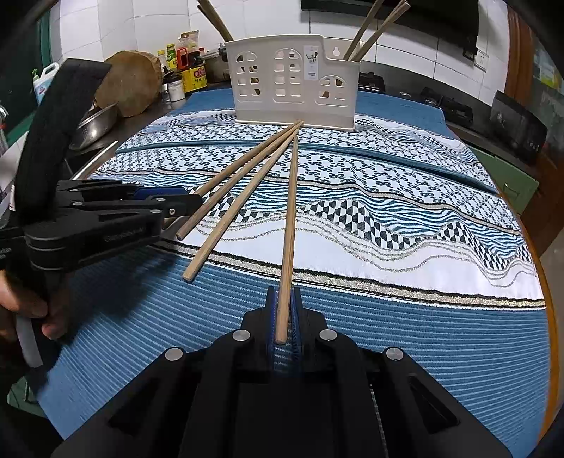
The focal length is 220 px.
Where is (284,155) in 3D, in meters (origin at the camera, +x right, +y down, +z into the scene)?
(0.004, -0.095, 0.233)

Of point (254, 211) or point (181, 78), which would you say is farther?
point (181, 78)

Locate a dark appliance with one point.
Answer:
[518, 122]

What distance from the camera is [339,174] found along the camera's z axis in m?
0.205

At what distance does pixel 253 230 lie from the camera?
0.539ft

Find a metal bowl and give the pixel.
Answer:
[94,122]

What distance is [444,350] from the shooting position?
3.75 inches

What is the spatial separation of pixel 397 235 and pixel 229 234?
132mm

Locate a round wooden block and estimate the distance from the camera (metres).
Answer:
(130, 85), 0.503 metres

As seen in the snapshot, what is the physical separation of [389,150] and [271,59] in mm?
199

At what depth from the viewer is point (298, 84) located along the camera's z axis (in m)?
0.238

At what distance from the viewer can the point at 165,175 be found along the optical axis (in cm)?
23.0

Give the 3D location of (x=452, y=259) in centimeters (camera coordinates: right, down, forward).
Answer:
(13.9, 1.6, 13.6)

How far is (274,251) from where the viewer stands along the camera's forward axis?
151mm

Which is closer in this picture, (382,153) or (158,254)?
(158,254)

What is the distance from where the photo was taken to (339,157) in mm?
227

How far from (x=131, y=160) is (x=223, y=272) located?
28.3 centimetres

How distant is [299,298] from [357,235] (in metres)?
0.076

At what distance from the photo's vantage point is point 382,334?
11.0 cm

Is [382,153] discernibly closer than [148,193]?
No
